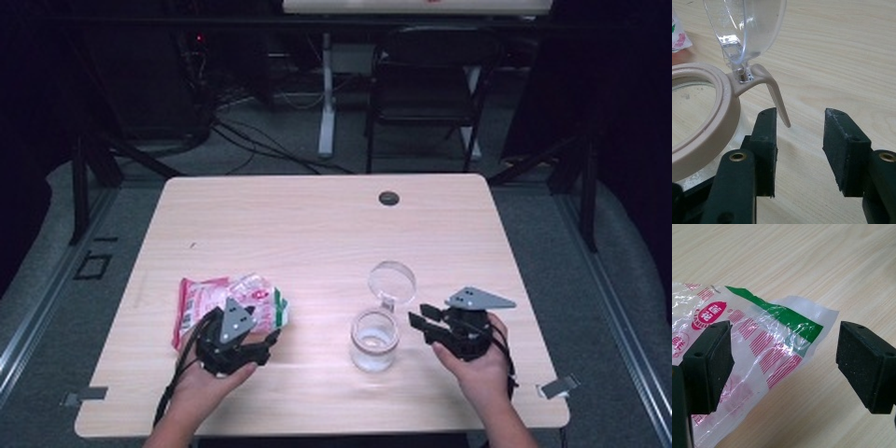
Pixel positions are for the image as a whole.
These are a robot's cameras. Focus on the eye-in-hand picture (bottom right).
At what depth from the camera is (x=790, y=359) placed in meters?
0.12

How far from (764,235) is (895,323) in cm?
21.3

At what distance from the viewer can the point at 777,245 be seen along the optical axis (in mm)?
277

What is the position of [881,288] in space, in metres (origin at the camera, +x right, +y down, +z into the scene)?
(0.102, -0.049, 0.218)

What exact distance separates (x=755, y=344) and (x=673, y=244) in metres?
0.28

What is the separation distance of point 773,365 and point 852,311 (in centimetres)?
11.9

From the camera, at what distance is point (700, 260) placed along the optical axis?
0.28m

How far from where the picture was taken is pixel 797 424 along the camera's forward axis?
0.15 metres

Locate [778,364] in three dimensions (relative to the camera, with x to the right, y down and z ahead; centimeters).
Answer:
(-0.3, 1.7, 12.2)

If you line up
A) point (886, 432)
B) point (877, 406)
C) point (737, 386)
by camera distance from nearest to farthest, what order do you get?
1. point (877, 406)
2. point (737, 386)
3. point (886, 432)

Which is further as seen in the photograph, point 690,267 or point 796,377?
point 690,267

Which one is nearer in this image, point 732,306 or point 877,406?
point 877,406

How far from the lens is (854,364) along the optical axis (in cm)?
9.1

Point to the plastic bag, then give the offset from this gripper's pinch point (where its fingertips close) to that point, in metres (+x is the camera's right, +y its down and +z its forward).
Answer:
(748, 354), offset (-0.026, 0.010, 0.018)

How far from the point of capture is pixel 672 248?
304mm

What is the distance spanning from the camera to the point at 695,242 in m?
0.31

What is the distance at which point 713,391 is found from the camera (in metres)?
0.07
